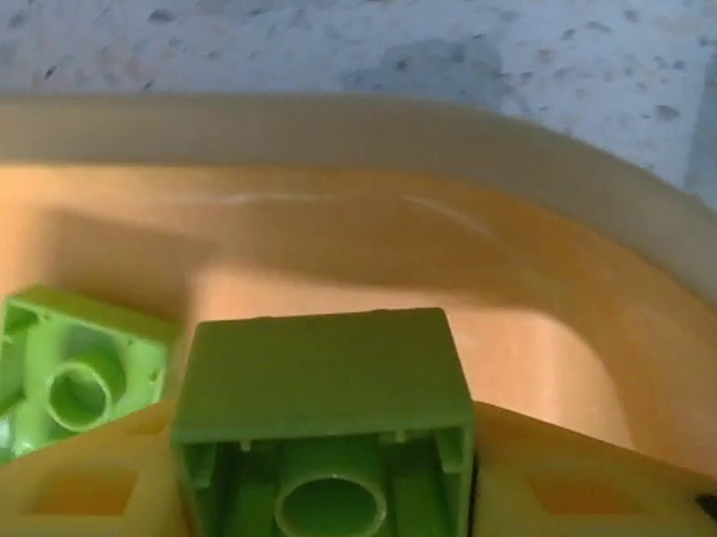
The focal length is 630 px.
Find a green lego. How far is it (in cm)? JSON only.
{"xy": [281, 472], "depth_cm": 7.4}
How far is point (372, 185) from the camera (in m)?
0.110
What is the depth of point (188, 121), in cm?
6.4
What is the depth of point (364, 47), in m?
0.110
